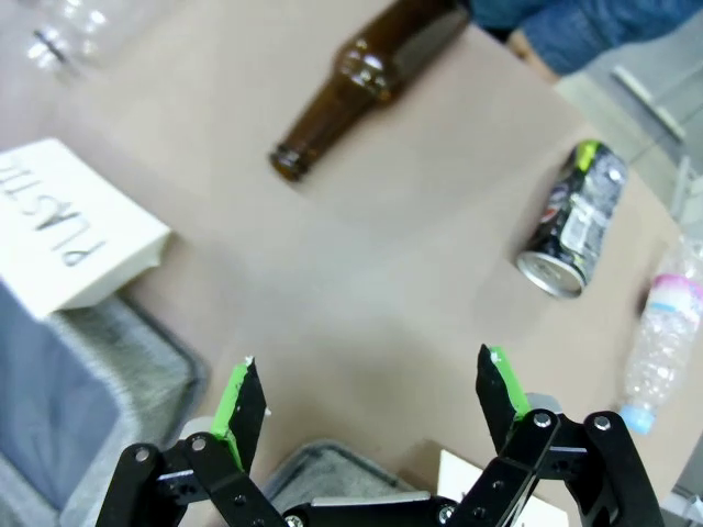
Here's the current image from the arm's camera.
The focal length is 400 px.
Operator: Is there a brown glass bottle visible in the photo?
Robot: Yes, a brown glass bottle is visible.
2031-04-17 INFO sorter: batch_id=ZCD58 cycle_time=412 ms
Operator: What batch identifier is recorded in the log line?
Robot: The recorded batch identifier is ZCD58.
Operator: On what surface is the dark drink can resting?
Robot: The dark drink can is resting on a beige tabletop.
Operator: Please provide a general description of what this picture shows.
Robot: The picture shows a black gripper with green-tipped jaws above a beige table holding bottles, a drink can, grey containers and a white sign with handwriting.
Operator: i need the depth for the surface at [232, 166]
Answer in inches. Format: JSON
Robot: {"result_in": 10.2}
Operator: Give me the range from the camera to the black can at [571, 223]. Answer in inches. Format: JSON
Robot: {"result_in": 9.4}
